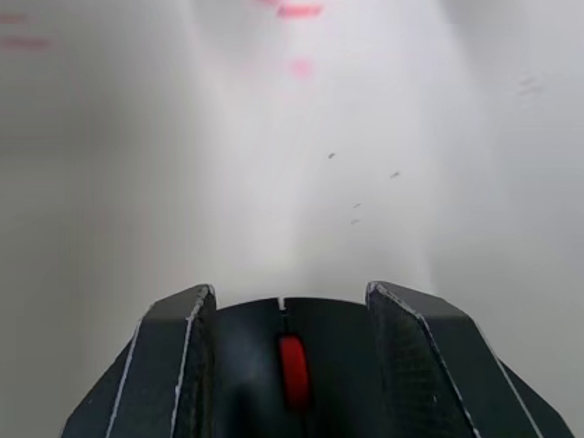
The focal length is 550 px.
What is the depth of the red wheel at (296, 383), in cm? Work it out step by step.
Real size ≈ 1.6 cm
Endpoints: (290, 334), (300, 410)
Size in pixels = √((300 - 290)² + (410 - 334)²) = 77 px
Depth = focal length × real size / size in pixels = 550 × 1.6 / 77 = 11.4 cm
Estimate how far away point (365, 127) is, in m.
0.161
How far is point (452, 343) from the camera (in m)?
0.070
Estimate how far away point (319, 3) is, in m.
0.178
